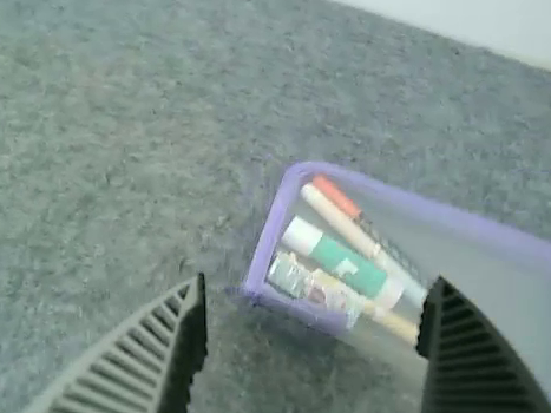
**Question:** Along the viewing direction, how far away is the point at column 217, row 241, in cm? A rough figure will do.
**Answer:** 33 cm.

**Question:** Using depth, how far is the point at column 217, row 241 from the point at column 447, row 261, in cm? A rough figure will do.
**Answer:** 16 cm.

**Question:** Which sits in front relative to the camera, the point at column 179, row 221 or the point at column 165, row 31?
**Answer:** The point at column 179, row 221.

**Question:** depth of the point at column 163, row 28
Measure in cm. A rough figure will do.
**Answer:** 42 cm.

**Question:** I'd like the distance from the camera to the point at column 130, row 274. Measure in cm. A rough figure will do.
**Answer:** 30 cm.

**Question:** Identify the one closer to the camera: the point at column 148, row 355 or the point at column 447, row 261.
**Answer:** The point at column 148, row 355.

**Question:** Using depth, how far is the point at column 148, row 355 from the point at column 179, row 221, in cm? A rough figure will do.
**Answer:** 23 cm.

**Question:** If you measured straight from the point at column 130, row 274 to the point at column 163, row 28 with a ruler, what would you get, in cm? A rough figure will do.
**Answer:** 22 cm.

